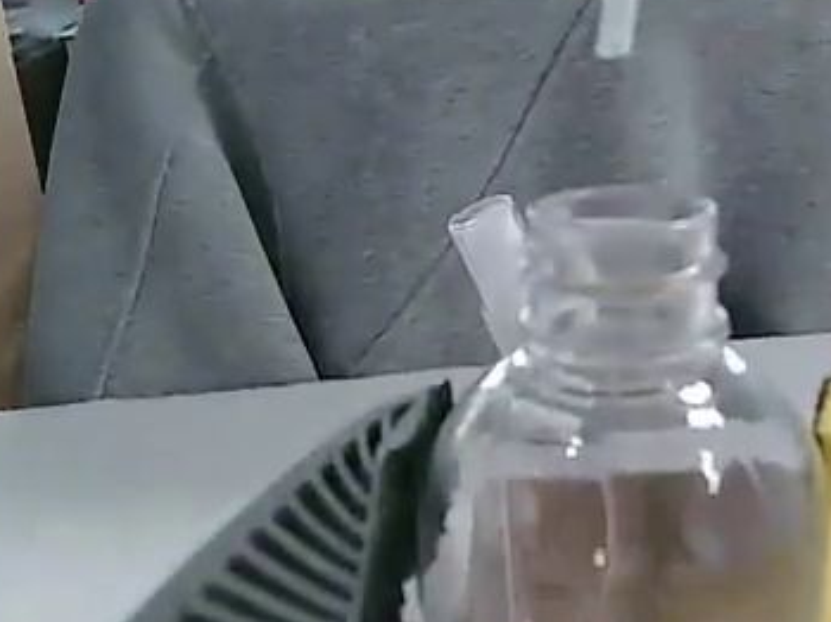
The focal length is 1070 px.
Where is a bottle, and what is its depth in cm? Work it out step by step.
Location: (623, 509)
Edges: (430, 475), (822, 475)
Apparent size = 822 − 430 = 392 px
Real size ≈ 3.8 cm
Depth = focal length × real size ÷ apparent size = 1070 × 3.8 ÷ 392 = 10.4 cm
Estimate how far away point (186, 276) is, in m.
0.444
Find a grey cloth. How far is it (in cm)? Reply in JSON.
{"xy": [278, 122], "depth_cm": 42.6}
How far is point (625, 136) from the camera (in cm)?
44.9
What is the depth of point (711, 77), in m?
0.442
